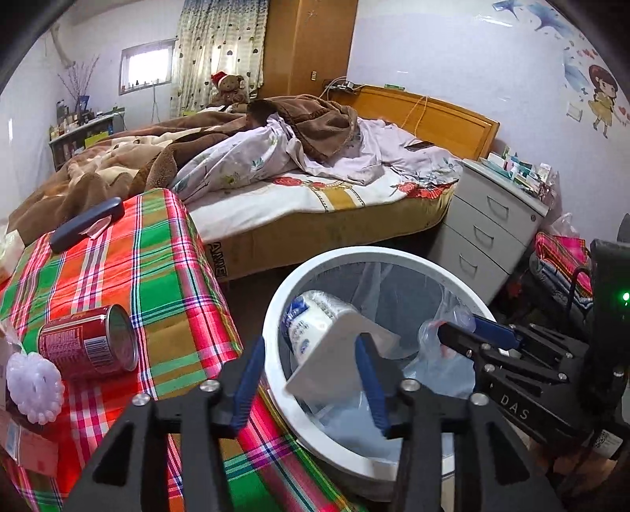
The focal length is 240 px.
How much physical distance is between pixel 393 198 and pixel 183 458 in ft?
2.703

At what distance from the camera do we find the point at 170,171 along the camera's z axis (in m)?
0.450

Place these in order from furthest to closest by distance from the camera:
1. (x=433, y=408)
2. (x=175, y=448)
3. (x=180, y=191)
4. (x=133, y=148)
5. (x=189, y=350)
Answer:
(x=133, y=148), (x=180, y=191), (x=189, y=350), (x=175, y=448), (x=433, y=408)

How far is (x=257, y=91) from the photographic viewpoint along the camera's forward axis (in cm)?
192.7

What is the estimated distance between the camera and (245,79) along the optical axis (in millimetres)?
1769

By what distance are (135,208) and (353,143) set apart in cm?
86.3

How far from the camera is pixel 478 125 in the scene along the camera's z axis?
0.852 metres

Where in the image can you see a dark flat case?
[87,225]

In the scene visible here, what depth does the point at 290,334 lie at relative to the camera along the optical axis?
0.611 feet

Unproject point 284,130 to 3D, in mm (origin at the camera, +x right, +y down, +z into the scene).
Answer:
(-96, -512, 733)

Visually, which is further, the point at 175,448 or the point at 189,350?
the point at 189,350

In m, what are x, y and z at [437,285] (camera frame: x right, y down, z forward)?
(0.152, 0.011, 0.266)

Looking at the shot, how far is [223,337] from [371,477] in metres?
0.147

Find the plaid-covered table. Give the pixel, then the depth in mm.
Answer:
(165,283), 206 mm

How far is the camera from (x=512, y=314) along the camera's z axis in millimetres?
799

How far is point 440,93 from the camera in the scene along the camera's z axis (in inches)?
39.50

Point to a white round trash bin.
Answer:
[275, 377]

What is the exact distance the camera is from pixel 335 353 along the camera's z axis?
150mm

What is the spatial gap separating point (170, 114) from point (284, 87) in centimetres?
117.8

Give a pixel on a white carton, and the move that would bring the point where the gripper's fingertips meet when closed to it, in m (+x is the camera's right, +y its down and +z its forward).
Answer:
(335, 334), offset (0.015, 0.001, 0.017)

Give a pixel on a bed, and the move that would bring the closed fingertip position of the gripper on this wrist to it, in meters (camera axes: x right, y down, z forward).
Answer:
(315,185), offset (0.009, -0.310, 0.569)

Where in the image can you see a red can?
[91,343]
